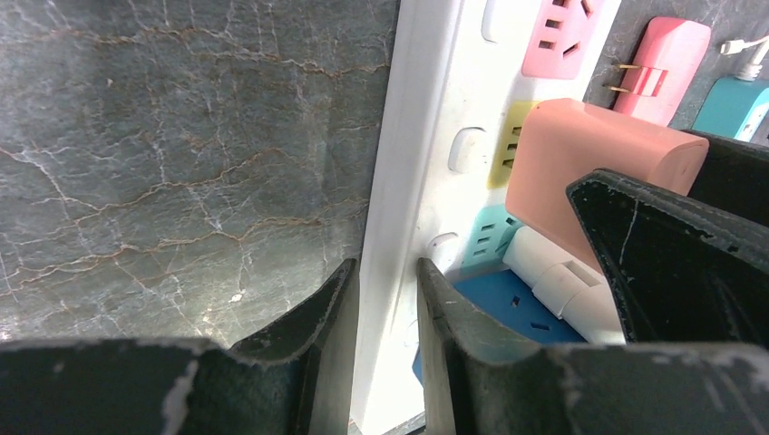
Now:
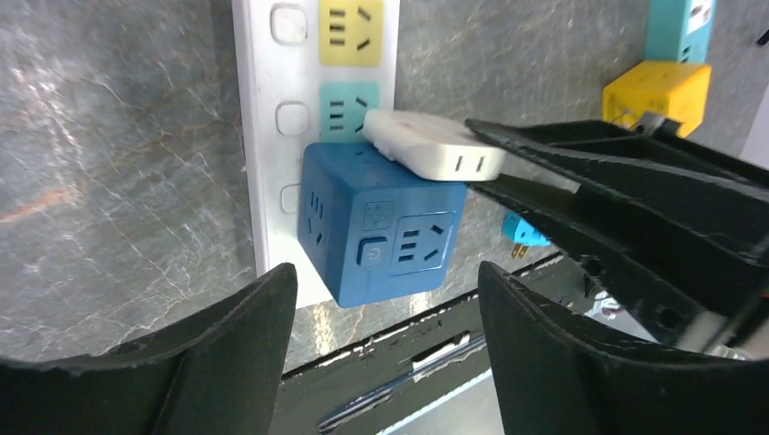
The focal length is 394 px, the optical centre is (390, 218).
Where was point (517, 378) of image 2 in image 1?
on the gripper
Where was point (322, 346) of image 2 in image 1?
out of view
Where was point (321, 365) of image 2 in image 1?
out of view
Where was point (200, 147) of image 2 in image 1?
[179, 269]
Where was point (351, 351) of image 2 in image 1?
out of view
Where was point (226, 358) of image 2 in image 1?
on the gripper
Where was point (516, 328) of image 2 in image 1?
on the gripper
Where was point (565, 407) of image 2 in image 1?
on the gripper
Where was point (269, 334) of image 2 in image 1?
on the gripper
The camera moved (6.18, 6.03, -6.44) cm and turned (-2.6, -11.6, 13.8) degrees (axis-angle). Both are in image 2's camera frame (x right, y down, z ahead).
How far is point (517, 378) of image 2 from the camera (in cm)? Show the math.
Same point in image 1: it moves with the camera, so can't triangulate
Estimated depth: about 10.2 cm
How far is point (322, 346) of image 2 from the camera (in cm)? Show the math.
Same point in image 1: out of view, so can't triangulate
Estimated depth: about 30.0 cm
